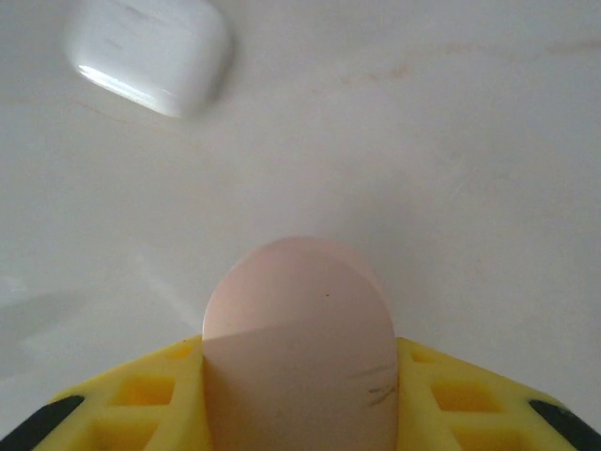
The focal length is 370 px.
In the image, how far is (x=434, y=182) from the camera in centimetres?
13.2

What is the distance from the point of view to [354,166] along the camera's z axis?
137mm

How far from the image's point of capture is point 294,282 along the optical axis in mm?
74

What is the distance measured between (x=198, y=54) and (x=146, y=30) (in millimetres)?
20

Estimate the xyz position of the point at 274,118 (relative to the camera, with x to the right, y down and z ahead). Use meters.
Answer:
(-0.009, -0.041, 0.142)

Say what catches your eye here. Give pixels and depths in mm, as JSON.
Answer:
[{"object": "pink case", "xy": [296, 329], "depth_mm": 71}]

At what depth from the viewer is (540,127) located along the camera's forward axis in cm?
12.5

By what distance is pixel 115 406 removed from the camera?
61 mm

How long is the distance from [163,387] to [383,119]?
0.364 ft

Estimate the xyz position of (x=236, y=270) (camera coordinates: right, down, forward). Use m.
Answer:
(-0.013, 0.010, 0.078)

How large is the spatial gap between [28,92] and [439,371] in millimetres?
196

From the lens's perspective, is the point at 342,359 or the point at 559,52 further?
the point at 559,52

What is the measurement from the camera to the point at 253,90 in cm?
14.4

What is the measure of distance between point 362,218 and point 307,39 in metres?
0.071

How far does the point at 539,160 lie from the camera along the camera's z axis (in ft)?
0.411

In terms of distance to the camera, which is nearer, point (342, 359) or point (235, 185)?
point (342, 359)

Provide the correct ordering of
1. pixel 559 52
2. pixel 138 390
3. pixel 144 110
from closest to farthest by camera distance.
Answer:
pixel 138 390
pixel 559 52
pixel 144 110

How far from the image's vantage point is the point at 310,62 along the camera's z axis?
13.9cm
